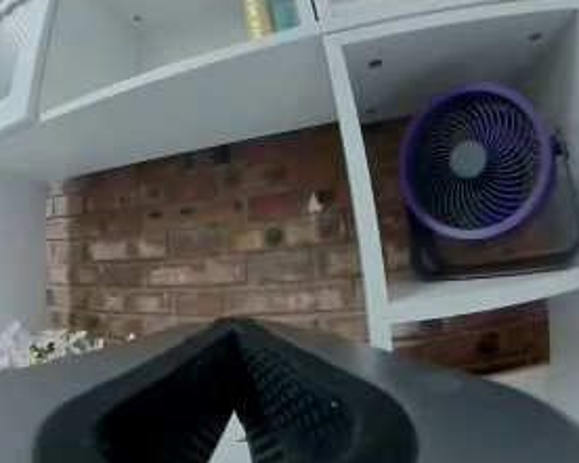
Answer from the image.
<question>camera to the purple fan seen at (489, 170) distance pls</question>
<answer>0.297 metres</answer>
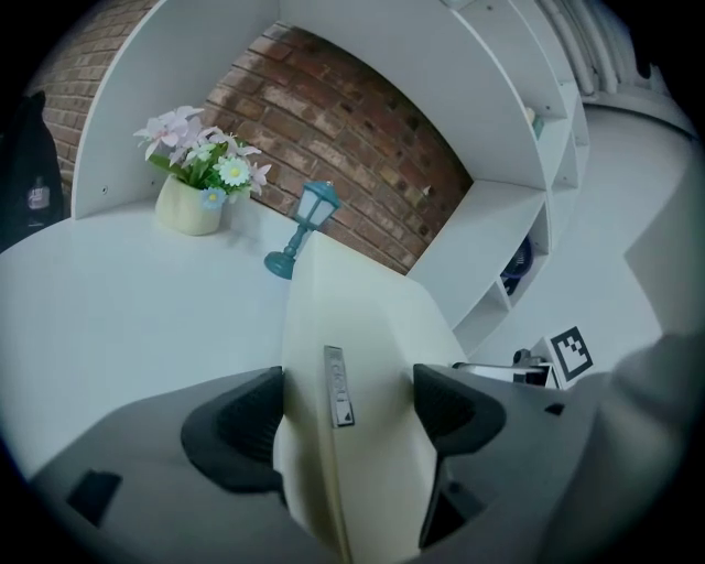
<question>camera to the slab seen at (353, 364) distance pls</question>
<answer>0.076 metres</answer>
